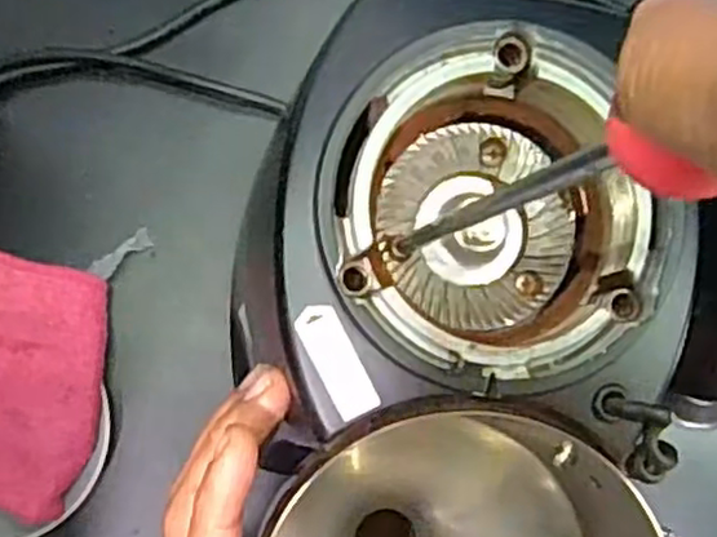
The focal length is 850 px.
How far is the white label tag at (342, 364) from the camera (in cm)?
23.4
